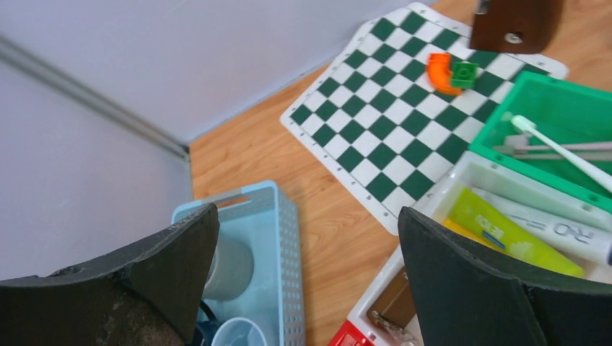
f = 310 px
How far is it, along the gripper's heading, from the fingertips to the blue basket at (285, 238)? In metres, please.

0.130 metres

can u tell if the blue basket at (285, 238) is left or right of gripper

left

